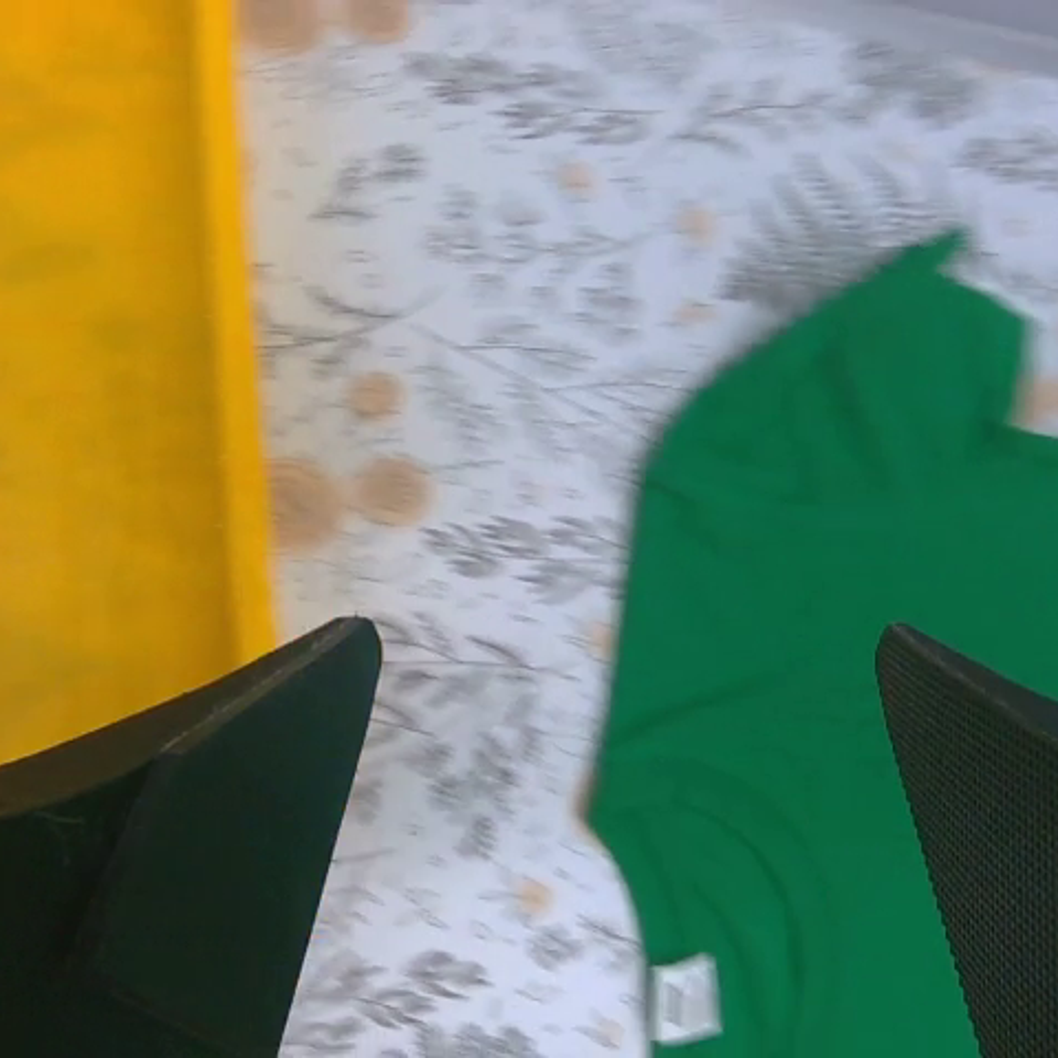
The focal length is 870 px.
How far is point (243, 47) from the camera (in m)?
0.342
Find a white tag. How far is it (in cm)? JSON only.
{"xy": [684, 997], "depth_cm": 37.0}
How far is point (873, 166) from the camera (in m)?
0.440
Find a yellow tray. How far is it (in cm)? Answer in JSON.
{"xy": [73, 331], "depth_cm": 31.1}
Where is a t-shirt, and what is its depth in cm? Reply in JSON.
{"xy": [999, 552], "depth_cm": 44.4}
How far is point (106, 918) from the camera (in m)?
0.076
